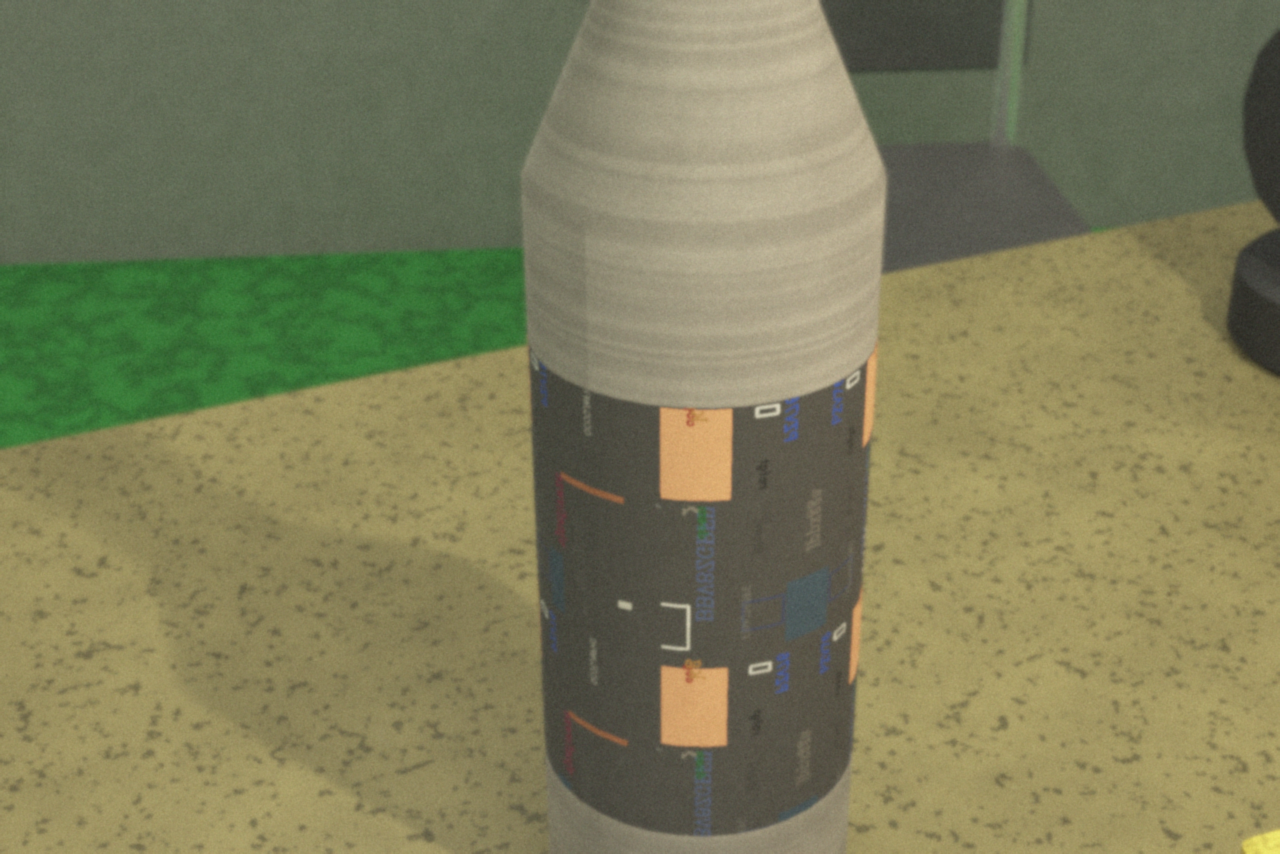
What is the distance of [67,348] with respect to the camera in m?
2.684

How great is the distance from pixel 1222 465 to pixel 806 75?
0.355 metres

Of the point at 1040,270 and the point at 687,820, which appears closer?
the point at 687,820

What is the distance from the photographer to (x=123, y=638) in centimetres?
54.3

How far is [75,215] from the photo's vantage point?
295.0cm

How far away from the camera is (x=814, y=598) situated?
0.381 meters

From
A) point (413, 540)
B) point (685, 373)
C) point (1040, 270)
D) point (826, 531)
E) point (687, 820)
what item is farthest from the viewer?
point (1040, 270)

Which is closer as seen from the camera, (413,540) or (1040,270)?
(413,540)

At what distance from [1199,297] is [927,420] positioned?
0.577 feet

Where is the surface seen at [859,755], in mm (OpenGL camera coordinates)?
(61, -92, -490)

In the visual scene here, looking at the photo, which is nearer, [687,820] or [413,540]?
[687,820]

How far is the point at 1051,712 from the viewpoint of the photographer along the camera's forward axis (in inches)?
19.94

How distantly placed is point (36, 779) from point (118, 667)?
53mm

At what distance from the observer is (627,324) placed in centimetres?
34.5

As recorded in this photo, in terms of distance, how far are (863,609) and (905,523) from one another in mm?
56

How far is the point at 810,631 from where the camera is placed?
0.385 metres

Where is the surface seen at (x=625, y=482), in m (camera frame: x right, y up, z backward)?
(-0.003, -0.011, -0.362)

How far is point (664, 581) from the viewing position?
0.370 metres

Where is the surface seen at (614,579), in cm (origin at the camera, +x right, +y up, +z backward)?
(-0.5, -3.3, -37.5)

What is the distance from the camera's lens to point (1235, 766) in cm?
48.4

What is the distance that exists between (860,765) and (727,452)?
16.4 centimetres

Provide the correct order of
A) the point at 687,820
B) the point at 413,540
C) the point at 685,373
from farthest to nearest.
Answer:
the point at 413,540 → the point at 687,820 → the point at 685,373

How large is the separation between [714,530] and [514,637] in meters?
0.192
